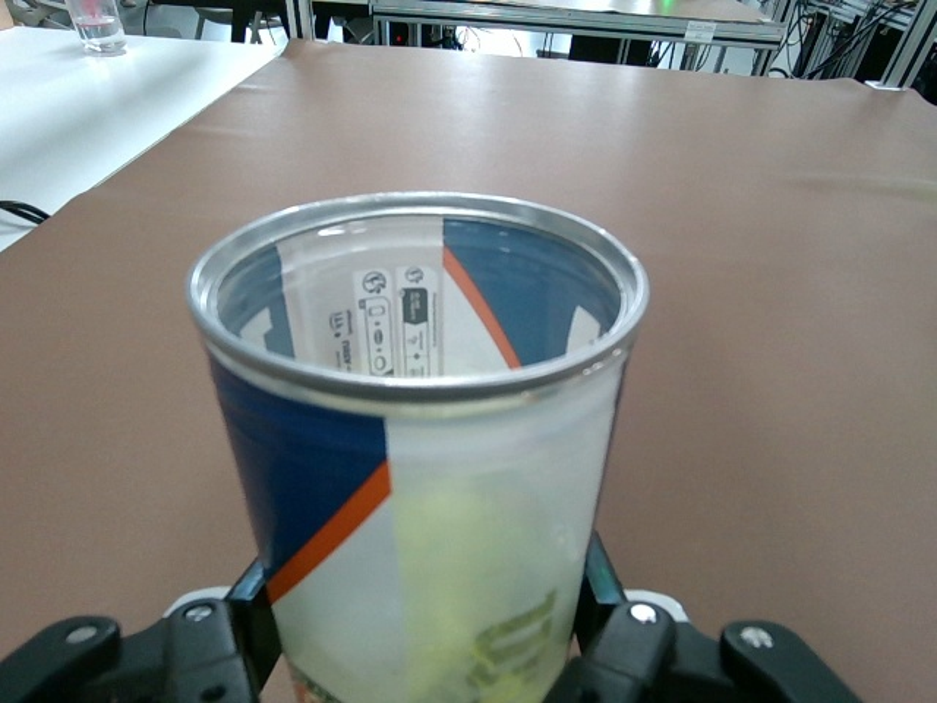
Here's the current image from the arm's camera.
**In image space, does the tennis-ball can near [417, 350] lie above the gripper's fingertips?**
Yes.

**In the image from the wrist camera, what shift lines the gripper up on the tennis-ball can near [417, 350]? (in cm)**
0.4 centimetres left and 6.5 centimetres up, roughly.

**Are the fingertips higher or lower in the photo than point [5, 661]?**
In the photo, the fingertips appear higher than point [5, 661].

